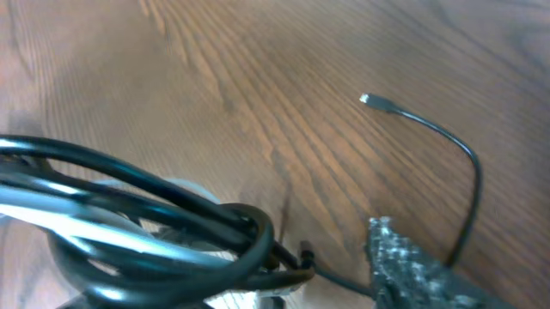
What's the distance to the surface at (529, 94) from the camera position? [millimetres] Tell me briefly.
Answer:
Somewhere near 217 mm.
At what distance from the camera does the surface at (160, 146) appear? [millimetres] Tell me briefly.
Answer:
Estimated at 280 mm.
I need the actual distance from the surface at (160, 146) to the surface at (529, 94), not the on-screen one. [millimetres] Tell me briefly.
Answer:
Around 323 mm.
